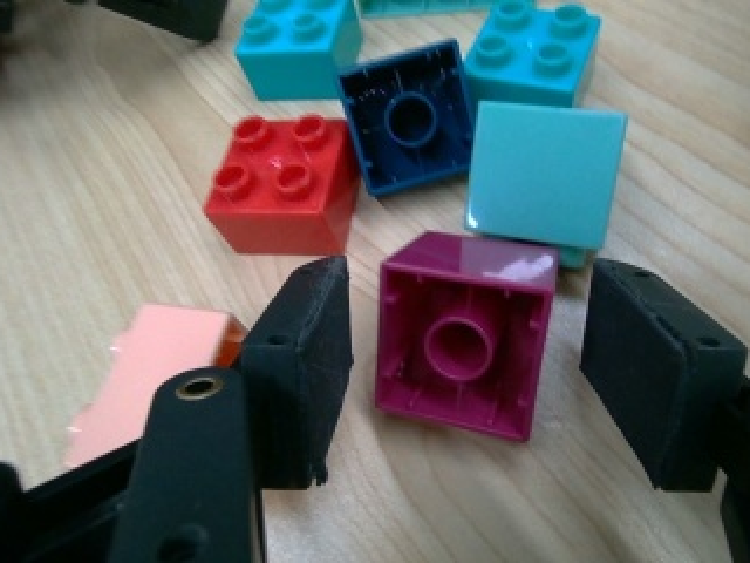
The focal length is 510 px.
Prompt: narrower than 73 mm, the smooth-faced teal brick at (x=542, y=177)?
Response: Yes.

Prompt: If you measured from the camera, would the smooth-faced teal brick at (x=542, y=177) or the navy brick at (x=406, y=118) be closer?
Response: The smooth-faced teal brick.

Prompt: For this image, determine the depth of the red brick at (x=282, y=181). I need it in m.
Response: 0.123 m.

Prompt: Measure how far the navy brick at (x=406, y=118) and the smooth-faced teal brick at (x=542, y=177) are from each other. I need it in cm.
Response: 4.5 cm.

